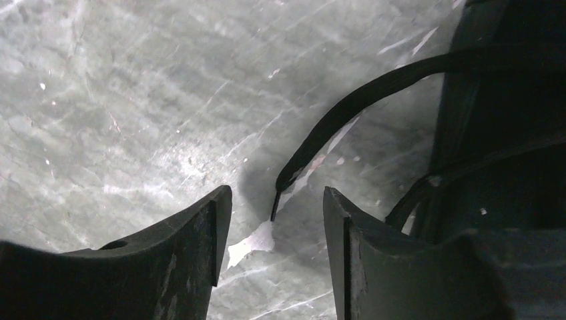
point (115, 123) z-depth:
16.5 centimetres
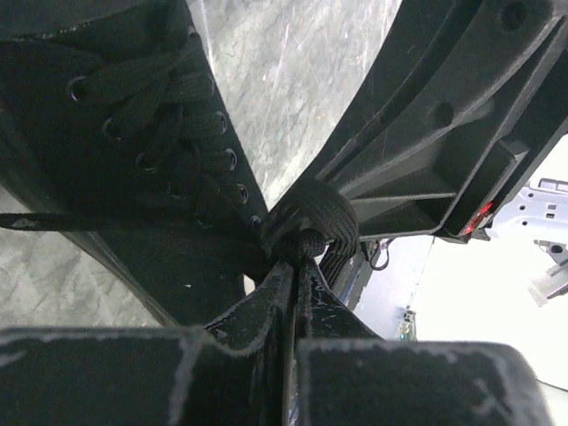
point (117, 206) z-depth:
15.0 centimetres
